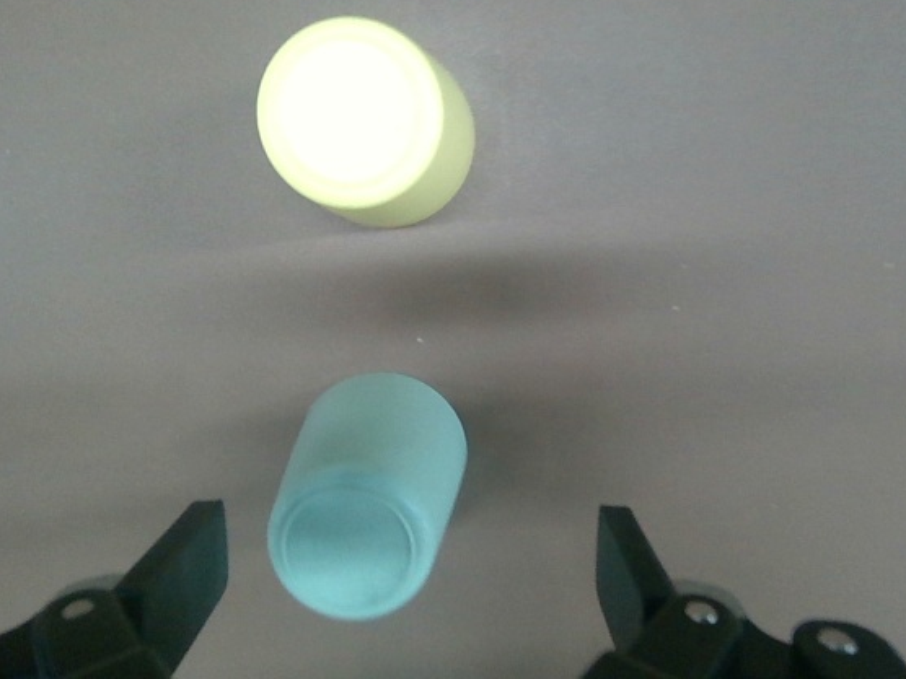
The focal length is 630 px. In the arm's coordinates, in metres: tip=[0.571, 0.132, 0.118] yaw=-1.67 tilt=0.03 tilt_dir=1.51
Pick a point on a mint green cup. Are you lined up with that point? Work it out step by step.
Mint green cup: pixel (378, 459)
Where the gripper would land: (439, 397)
Gap right in the image ≈ -0.018 m
Gap up in the image ≈ -0.004 m
Image right, in the arm's axes = (cos(yaw), sin(yaw)) = (cos(-1.67), sin(-1.67)) = (-0.099, -0.995)
Image up, in the arm's axes = (-sin(yaw), cos(yaw)) = (0.995, -0.099)
Move = gap right * image right + gap up * image up = -0.018 * (-0.099, -0.995) + (-0.004) * (0.995, -0.099) = (-0.002, 0.018) m
Goal = tip + move = (0.571, 0.132) + (-0.002, 0.018) = (0.569, 0.150) m
Distance to move = sqrt((-0.002)^2 + 0.018^2) = 0.018 m
Lined up (within 0.02 m)? 0.018 < 0.02, so yes
